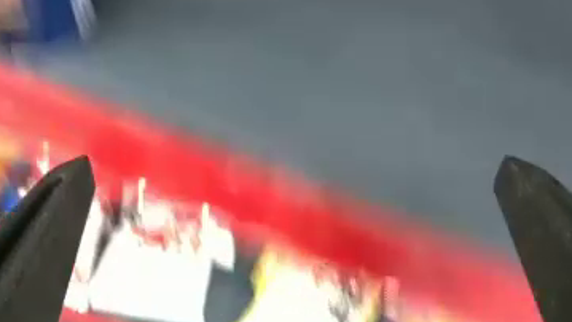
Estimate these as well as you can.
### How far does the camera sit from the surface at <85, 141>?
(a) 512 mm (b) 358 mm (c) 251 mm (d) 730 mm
c

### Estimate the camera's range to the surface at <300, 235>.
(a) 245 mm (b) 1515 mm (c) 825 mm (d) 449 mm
a

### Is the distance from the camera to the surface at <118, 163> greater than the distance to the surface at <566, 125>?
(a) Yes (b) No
b

